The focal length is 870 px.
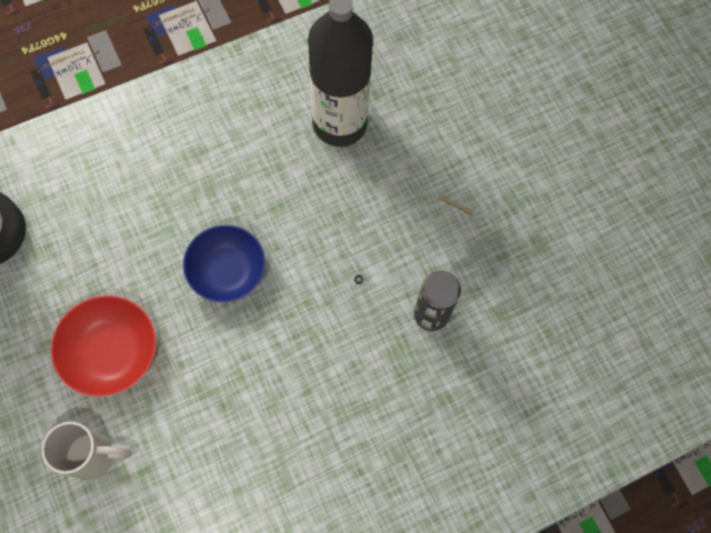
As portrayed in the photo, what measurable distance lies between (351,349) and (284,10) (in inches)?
46.80

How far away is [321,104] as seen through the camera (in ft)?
4.129

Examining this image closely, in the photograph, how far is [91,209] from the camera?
1324mm

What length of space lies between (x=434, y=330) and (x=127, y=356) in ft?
1.462

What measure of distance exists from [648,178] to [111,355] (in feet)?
2.833

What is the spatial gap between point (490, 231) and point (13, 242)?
709 mm

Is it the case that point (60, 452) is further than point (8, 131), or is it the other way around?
point (8, 131)

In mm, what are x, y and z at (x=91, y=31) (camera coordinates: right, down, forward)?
(-646, -575, 2130)

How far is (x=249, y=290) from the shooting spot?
125.8 cm

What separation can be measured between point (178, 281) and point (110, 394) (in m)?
0.194

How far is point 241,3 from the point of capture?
7.105 feet

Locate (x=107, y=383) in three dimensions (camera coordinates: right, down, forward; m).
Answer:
(-0.351, 0.166, 1.229)

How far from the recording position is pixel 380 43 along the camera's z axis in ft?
4.687

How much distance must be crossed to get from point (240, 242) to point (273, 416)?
26.5 cm

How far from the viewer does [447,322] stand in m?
1.264

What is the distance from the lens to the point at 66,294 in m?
1.281

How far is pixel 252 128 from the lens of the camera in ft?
4.509

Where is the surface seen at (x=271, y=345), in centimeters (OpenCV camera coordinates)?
(-12.2, 11.6, 126.3)

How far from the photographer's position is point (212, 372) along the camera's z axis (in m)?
1.249
